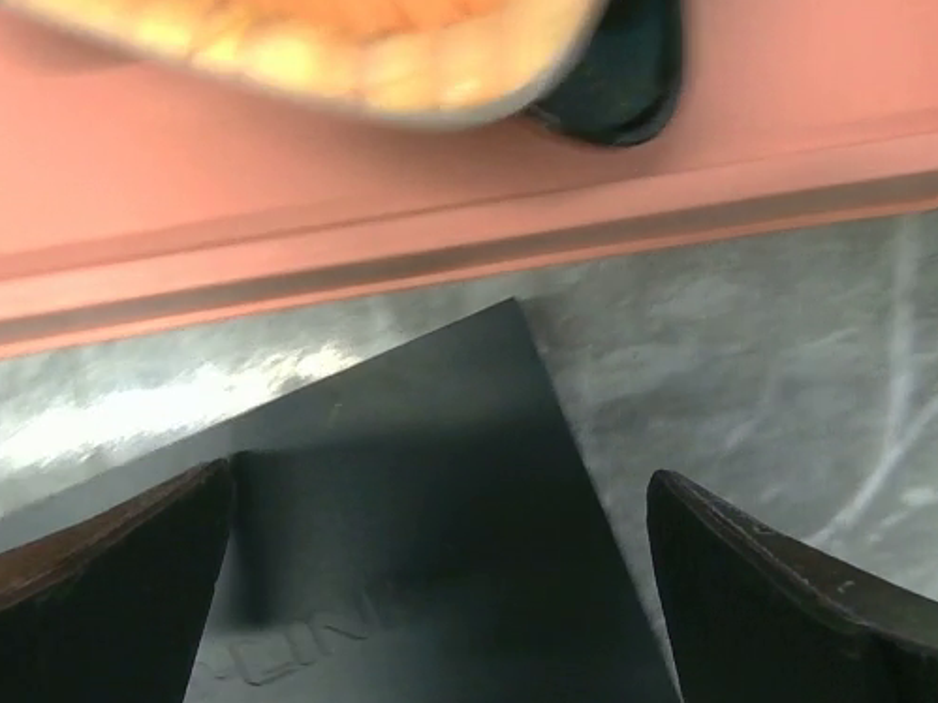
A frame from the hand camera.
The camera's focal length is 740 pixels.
The axial distance from the jaws to the pink tray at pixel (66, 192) is 53 mm.
To reach the pink tray, the hand has to go left.
